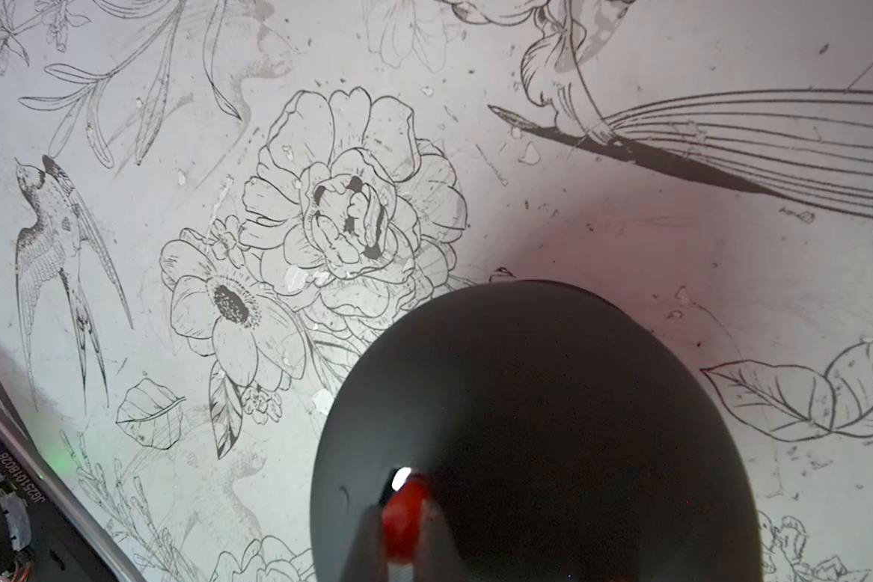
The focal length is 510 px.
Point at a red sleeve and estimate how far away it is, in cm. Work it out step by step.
Position in the image: (405, 532)
Endpoints: (392, 560), (412, 475)
Apparent size = sqrt((412 - 392)^2 + (560 - 475)^2) = 87 px
Physical size ≈ 1.7 cm
Depth = focal length * physical size / apparent size = 510 * 1.7 / 87 = 10.0 cm
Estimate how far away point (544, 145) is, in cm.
19.1
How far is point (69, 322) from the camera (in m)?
0.308
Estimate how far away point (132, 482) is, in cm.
30.6
